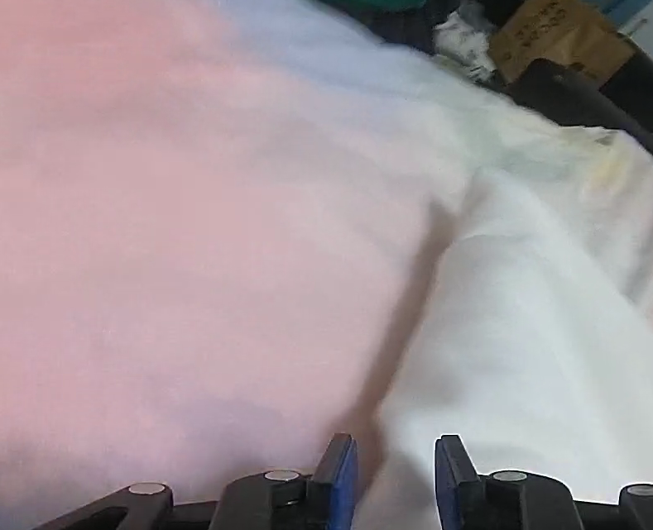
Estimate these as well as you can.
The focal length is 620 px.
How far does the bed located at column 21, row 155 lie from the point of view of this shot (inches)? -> about 8.3 in
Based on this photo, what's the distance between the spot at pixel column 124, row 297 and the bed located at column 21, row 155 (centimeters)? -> about 6.9 cm
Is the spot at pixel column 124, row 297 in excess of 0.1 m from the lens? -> yes
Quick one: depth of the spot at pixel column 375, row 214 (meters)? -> about 0.319 m
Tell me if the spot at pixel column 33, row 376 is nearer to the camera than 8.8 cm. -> no
